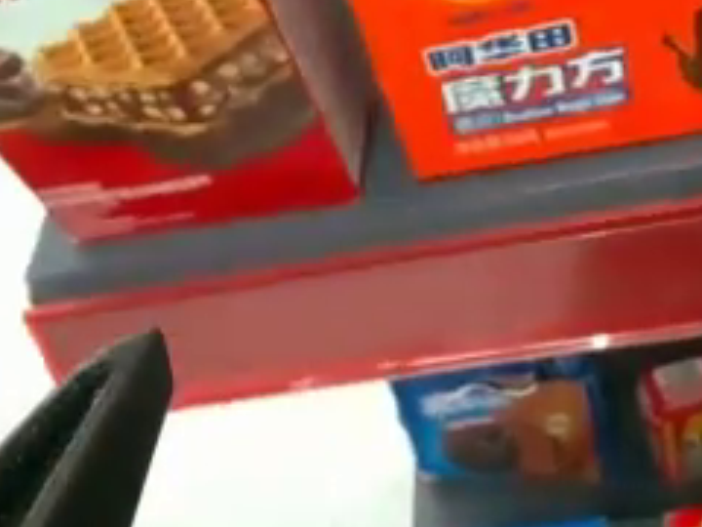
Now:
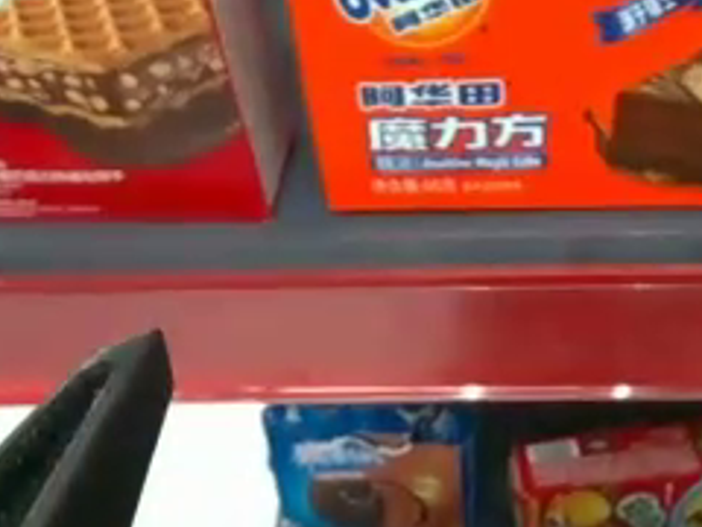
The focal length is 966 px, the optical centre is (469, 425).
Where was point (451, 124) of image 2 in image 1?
[526, 74]
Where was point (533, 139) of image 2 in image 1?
[613, 74]
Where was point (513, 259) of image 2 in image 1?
[608, 202]
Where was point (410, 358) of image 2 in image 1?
[518, 317]
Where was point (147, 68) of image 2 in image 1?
[216, 71]
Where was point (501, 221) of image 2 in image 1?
[591, 163]
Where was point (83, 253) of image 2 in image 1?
[185, 260]
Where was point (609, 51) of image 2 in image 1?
out of view
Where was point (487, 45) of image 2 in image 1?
out of view
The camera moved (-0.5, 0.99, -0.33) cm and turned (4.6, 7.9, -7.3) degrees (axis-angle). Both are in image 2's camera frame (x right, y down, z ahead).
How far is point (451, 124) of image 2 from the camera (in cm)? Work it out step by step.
Match in image 1: (526, 74)
Lens distortion: small
Corrected for the turn = (526, 74) rotated by (-4.6, -7.9, 7.3) degrees = (431, 161)
Shift in y = 161 − 124 = 37 px
Pixels from centre = 161 − 425 = -264 px
Depth = (focal length × move down − pixels from centre × move ahead) / shift = (966 × 0.99 − (-264) × (-0.33)) / 37 = (956.34 − 87.12) / 37 = 869.22 / 37 = 23.5 cm
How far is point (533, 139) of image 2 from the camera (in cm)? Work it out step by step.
Match in image 1: (613, 74)
Lens distortion: small
Corrected for the turn = (613, 74) rotated by (-4.6, -7.9, 7.3) degrees = (514, 175)
Shift in y = 175 − 139 = 36 px
Pixels from centre = 175 − 425 = -250 px
Depth = (focal length × move down − pixels from centre × move ahead) / shift = (966 × 0.99 − (-250) × (-0.33)) / 36 = (956.34 − 82.5) / 36 = 873.84 / 36 = 24.3 cm
